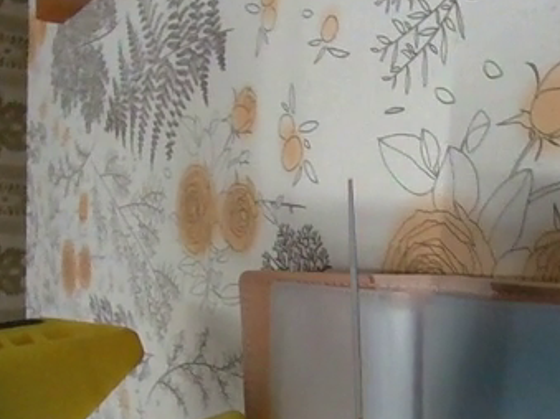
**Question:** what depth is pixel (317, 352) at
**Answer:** Approximately 17.7cm

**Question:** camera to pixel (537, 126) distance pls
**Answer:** Approximately 13.5cm

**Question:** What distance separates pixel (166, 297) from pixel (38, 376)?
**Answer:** Approximately 8.5cm

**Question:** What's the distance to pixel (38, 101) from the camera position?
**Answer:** Approximately 55.2cm

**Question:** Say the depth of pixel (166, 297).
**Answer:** Approximately 31.5cm

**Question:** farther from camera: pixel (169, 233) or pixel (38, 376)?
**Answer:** Pixel (169, 233)

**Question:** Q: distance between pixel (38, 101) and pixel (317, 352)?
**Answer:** Approximately 44.5cm

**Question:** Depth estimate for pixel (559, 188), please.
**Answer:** Approximately 13.0cm

